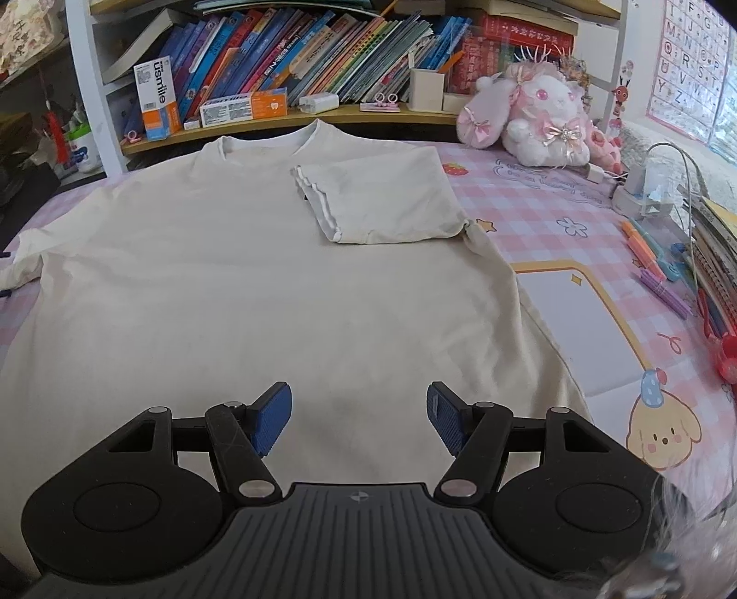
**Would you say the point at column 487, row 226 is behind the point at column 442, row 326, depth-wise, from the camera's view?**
yep

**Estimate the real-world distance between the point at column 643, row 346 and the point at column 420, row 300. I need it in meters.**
0.212

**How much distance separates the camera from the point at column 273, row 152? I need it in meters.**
0.456

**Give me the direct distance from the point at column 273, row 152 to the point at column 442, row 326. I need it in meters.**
0.369

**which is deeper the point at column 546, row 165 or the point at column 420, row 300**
point at column 546, row 165

